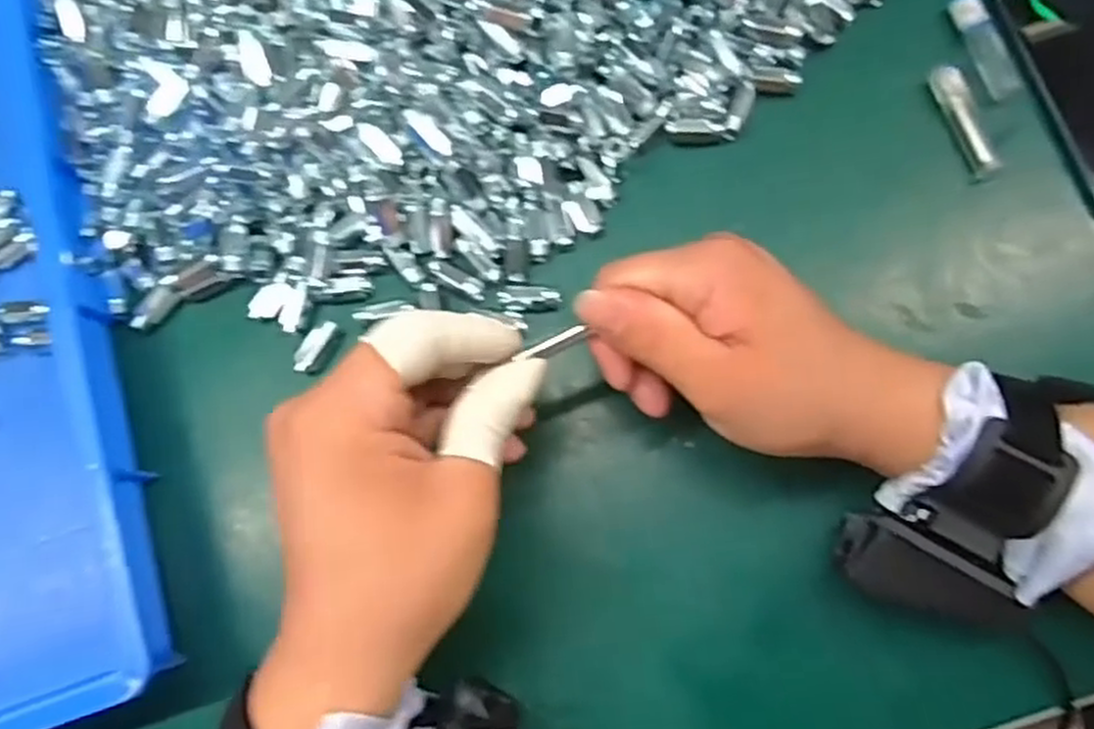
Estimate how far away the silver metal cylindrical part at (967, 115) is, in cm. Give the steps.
Edge pixels: (939, 65), (989, 175)
Real size ≈ 5.7 cm
Size in the image = √((989 − 939)² + (175 − 65)²) = 121 px
Focal length ≈ 780 px
Depth = focal length × real size / size in the image = 780 × 5.7 / 121 = 36.7 cm
